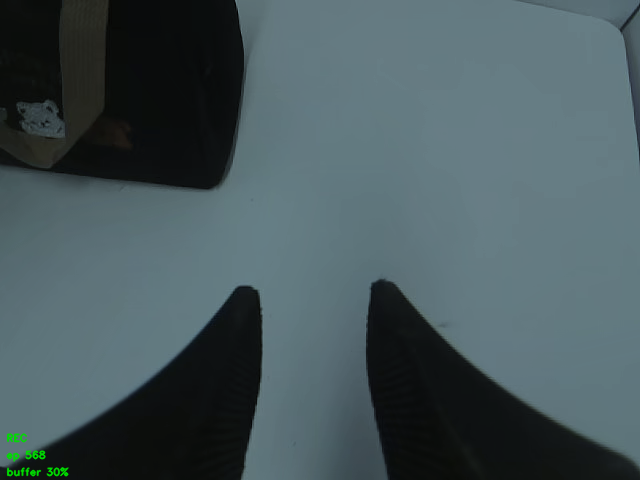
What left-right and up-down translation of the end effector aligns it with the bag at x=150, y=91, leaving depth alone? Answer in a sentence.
Shift 11.1 centimetres to the left and 1.4 centimetres up.
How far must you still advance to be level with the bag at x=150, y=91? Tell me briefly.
Approx. 25.2 centimetres.
